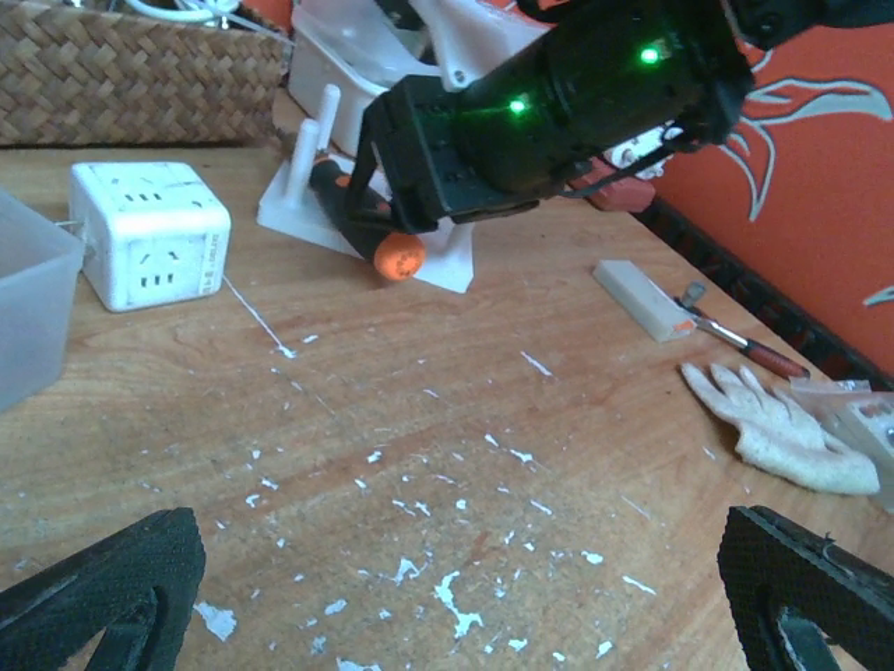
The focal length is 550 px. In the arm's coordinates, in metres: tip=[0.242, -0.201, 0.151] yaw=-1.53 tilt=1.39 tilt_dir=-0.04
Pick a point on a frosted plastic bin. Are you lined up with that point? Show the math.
Frosted plastic bin: at (42, 257)
Where the gripper would land, going straight down: below the picture
Offset right in the picture ≈ -0.141 m
Offset up in the picture ≈ 0.124 m
Picture right, in the arm's axes = (cos(yaw), sin(yaw)) = (cos(-1.53), sin(-1.53)) = (0.041, -0.999)
Picture up, in the arm's axes = (-sin(yaw), cos(yaw)) = (0.999, 0.041)
Move = offset right · picture right + offset up · picture up = -0.141 · (0.041, -0.999) + 0.124 · (0.999, 0.041) = (0.118, 0.146) m
Target = tip + move = (0.242, -0.201) + (0.118, 0.146) = (0.360, -0.055) m
Distance to move = √(0.118² + 0.146²) = 0.188 m
Lined up (within 0.02 m)? 0.188 ≥ 0.02, so no
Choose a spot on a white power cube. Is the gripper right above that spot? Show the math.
White power cube: at (157, 227)
Where the gripper would land, going straight down: below the picture
Offset right in the picture ≈ -0.122 m
Offset up in the picture ≈ 0.176 m
Picture right, in the arm's axes = (cos(yaw), sin(yaw)) = (cos(-1.53), sin(-1.53)) = (0.041, -0.999)
Picture up, in the arm's axes = (-sin(yaw), cos(yaw)) = (0.999, 0.041)
Move = offset right · picture right + offset up · picture up = -0.122 · (0.041, -0.999) + 0.176 · (0.999, 0.041) = (0.171, 0.129) m
Target = tip + move = (0.242, -0.201) + (0.171, 0.129) = (0.413, -0.072) m
Distance to move = √(0.171² + 0.129²) = 0.214 m
Lined up (within 0.02 m)? 0.214 ≥ 0.02, so no
